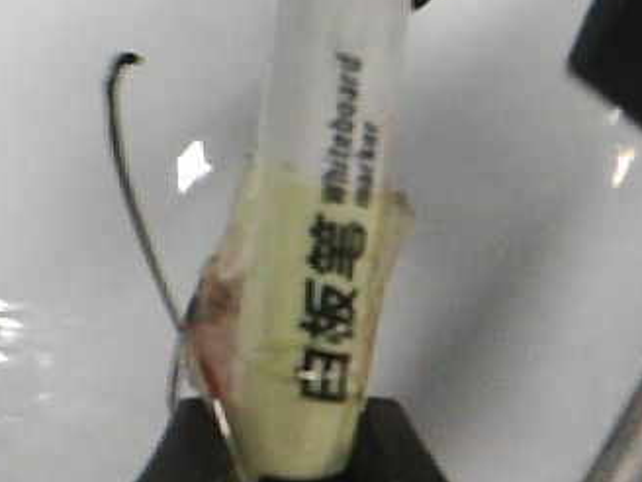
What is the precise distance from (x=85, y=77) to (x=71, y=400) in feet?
0.232

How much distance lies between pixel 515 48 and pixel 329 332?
0.210 meters

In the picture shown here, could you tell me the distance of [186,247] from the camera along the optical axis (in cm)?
21.9

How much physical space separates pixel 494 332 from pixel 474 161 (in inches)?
1.83

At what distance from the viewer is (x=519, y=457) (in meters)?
0.255

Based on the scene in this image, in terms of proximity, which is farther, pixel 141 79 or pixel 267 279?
pixel 141 79

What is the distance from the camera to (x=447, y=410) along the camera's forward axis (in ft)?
0.801

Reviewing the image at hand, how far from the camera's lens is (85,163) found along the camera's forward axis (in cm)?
21.0

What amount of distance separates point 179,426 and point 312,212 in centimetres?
3.0

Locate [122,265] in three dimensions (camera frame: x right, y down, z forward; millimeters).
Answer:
(-43, 5, 210)

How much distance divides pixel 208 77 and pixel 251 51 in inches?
0.61

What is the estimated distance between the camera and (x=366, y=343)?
0.098 metres

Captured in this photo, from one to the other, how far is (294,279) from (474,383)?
0.550 feet

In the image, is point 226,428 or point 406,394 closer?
point 226,428

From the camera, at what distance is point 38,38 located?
20.9 centimetres

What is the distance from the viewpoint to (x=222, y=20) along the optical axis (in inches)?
9.25

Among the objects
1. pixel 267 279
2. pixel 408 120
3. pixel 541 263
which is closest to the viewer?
pixel 267 279

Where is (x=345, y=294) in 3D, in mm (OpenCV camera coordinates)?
(2, 5, 94)

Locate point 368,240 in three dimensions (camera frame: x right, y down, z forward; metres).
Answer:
(0.005, 0.000, 0.094)

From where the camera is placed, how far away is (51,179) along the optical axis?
205mm

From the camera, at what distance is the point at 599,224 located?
0.968 ft

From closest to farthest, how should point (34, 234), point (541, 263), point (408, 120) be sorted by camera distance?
point (34, 234), point (408, 120), point (541, 263)

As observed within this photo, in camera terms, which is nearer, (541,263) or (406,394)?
(406,394)
